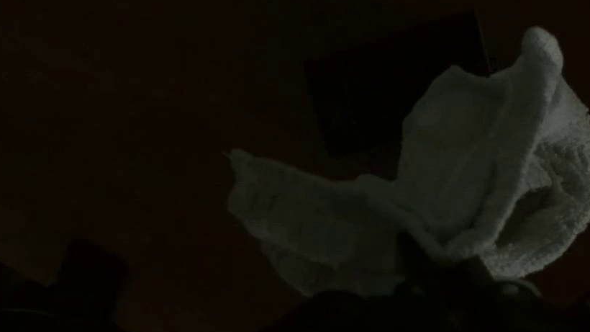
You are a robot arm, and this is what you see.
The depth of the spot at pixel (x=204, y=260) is 60.3 cm.
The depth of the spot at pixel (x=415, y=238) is 15.2 cm.
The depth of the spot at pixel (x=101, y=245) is 63.5 cm.
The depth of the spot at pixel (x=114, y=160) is 61.5 cm.
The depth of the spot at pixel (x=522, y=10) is 48.6 cm.
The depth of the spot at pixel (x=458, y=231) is 15.2 cm.
